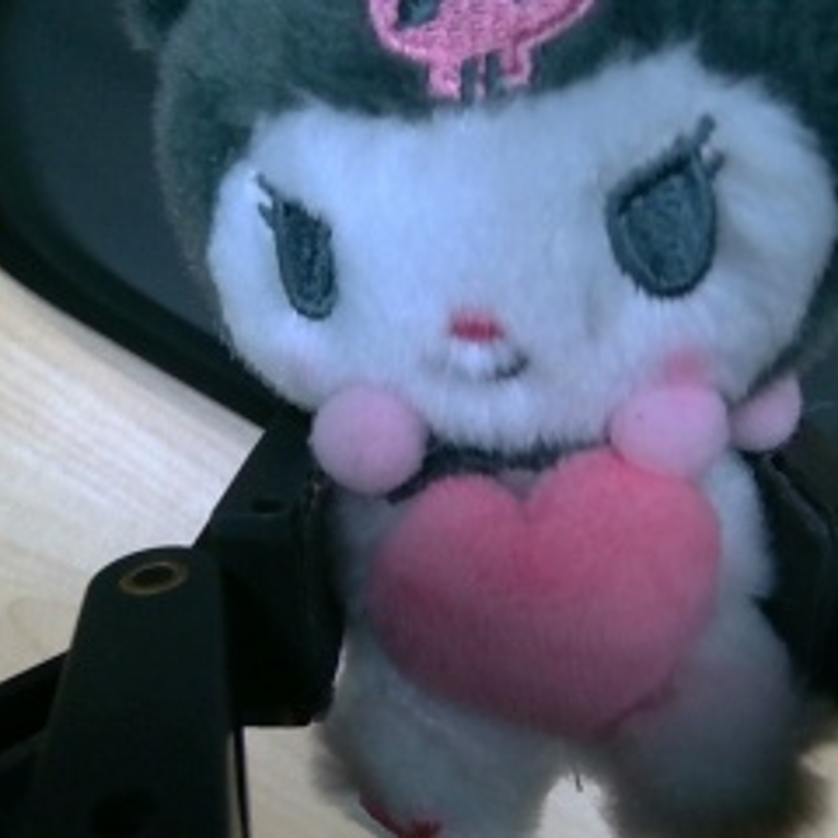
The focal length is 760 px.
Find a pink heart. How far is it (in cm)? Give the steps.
Pixel: (539, 595)
Edges: (394, 530), (696, 631)
Size in pixels = √((696 - 394)² + (631 - 530)²) = 318 px
Actual size ≈ 3.1 cm
Depth = focal length · actual size / size in pixels = 760 · 3.1 / 318 = 7.4 cm
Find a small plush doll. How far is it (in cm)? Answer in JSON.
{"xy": [539, 207], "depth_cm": 6.6}
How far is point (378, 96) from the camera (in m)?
0.066
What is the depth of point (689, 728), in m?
0.072
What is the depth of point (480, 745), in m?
0.076
